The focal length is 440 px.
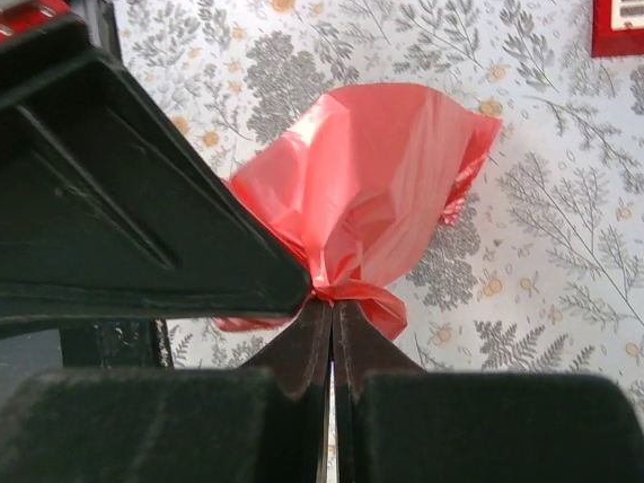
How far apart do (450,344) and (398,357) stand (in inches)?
12.12

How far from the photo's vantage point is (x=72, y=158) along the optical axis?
10.5 cm

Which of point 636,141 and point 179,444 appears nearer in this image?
point 179,444

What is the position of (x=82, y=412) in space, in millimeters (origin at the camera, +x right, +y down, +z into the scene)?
(-17, 12, 33)

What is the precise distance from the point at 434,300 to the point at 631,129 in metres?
0.220

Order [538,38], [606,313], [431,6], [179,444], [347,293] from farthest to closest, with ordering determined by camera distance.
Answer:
1. [431,6]
2. [538,38]
3. [606,313]
4. [347,293]
5. [179,444]

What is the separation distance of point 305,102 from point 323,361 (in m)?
0.432

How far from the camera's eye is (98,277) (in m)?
0.103

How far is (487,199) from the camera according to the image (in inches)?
15.29

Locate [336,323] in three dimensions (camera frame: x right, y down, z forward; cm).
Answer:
(0.4, 2.0, 10.8)

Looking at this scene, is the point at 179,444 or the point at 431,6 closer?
the point at 179,444

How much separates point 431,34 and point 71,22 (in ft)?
1.364

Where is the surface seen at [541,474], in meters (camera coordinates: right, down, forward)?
(0.015, 0.016, 0.029)

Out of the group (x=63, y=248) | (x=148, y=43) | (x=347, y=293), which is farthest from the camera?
(x=148, y=43)

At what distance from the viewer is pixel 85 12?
0.653m

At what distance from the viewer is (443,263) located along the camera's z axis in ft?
1.277

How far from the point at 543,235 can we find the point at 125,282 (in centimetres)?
35.0

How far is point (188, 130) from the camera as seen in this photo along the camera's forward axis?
52.8 centimetres

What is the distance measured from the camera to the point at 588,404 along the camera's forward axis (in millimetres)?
32

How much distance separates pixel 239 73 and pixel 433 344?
1.223 feet

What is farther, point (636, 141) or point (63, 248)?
point (636, 141)

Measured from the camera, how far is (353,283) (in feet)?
0.459

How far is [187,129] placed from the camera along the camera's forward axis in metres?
0.529
